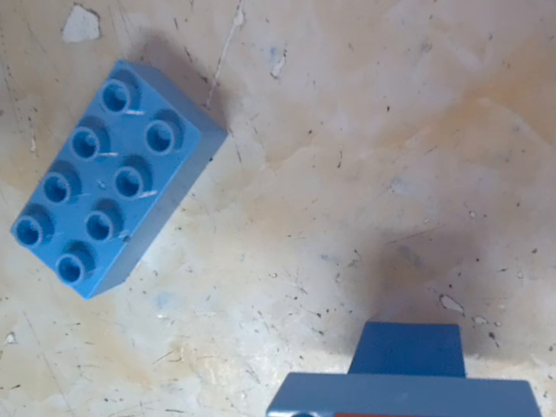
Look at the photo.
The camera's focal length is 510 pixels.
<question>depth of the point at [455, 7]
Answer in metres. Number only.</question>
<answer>0.151</answer>
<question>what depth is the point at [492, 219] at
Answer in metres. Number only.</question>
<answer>0.153</answer>
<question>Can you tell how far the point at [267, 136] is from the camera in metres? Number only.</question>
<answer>0.173</answer>
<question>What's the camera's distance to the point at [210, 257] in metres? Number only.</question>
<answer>0.184</answer>
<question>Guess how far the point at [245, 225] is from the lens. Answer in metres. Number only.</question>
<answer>0.178</answer>
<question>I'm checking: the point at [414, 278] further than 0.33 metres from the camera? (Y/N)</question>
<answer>N</answer>
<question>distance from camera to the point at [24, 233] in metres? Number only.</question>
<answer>0.176</answer>
